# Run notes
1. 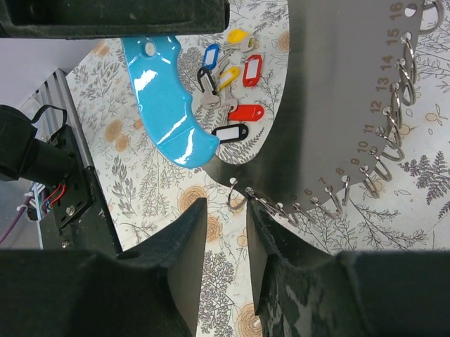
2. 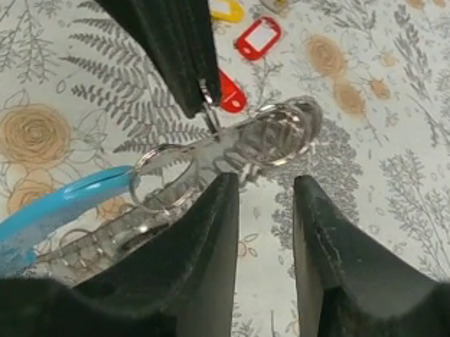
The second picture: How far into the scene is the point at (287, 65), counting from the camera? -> roughly 423 mm
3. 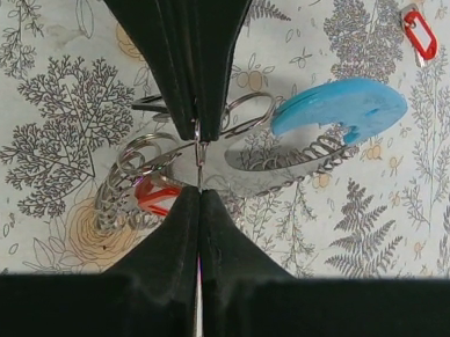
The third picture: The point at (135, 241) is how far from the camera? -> roughly 254 mm
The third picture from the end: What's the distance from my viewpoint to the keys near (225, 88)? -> roughly 366 mm
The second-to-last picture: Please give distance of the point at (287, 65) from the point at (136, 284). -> roughly 360 mm
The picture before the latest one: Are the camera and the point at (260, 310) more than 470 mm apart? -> no
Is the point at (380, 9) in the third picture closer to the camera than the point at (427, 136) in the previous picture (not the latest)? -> yes
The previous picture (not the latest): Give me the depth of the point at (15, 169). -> roughly 306 mm
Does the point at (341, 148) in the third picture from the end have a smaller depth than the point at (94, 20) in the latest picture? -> yes
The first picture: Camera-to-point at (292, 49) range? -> roughly 113 mm
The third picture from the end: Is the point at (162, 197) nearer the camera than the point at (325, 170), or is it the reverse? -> the point at (325, 170)
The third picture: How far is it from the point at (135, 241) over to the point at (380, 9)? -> roughly 251 mm
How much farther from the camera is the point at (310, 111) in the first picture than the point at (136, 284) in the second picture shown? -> 41 mm
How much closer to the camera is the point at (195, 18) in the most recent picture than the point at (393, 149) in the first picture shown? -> 148 mm
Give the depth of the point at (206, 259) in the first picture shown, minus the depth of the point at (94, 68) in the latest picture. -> 63 mm
